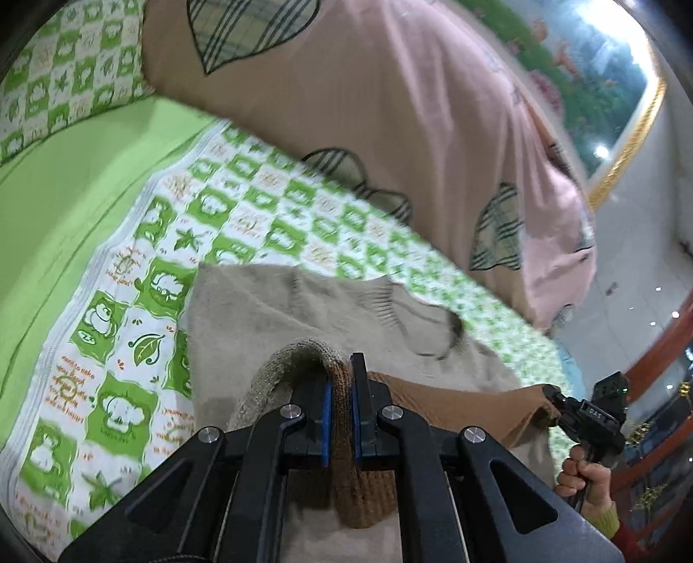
Locate a fuzzy beige knit sweater with one point. Answer: (276, 312)
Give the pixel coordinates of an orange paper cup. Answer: Not in frame.
Locate a smooth printed cotton-like sheet with one point. Answer: (142, 277)
Can you tell how far the soft pink quilt located at (390, 108) is from the camera in cm? Roughly is fine. Say it as you would aloud. Answer: Thirty centimetres.
Range to point (442, 358) in cm? Roughly is fine. Say it as you would aloud. Answer: Thirty-one centimetres.
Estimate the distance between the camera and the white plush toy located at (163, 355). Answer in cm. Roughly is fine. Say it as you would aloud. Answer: Not in frame.
